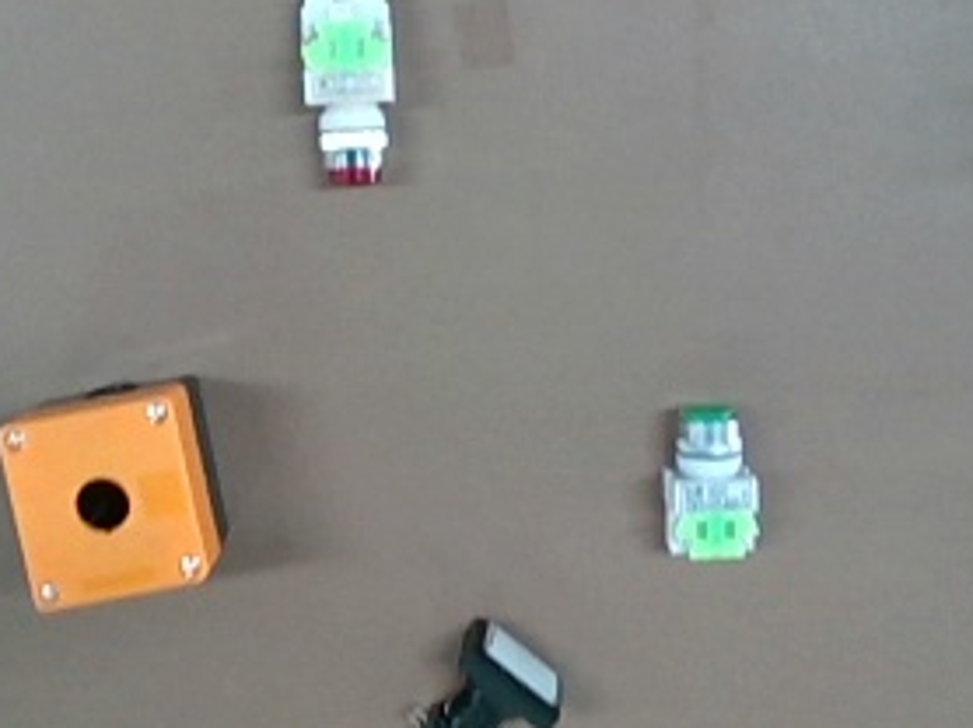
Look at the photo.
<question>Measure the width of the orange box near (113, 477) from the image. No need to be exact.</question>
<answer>Probably around 0.08 metres.</answer>
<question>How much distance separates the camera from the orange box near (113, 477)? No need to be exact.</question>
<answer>Estimated at 0.54 metres.</answer>
